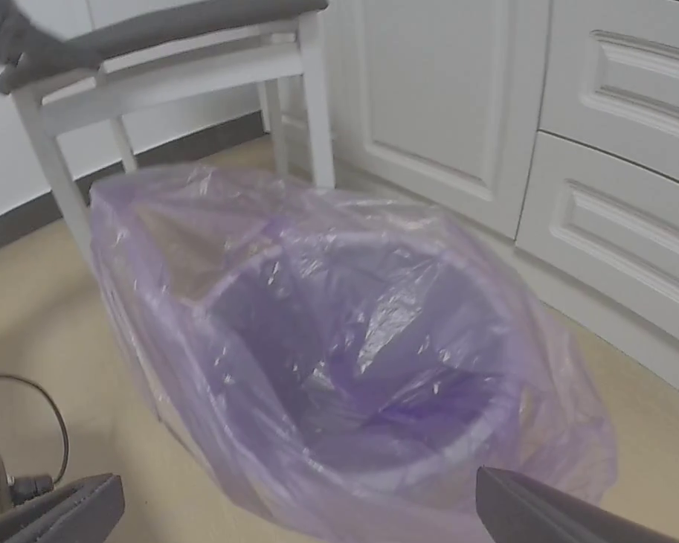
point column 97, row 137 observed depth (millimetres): 927
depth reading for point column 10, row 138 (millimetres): 783
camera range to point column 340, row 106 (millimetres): 776
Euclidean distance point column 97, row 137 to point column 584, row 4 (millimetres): 1122
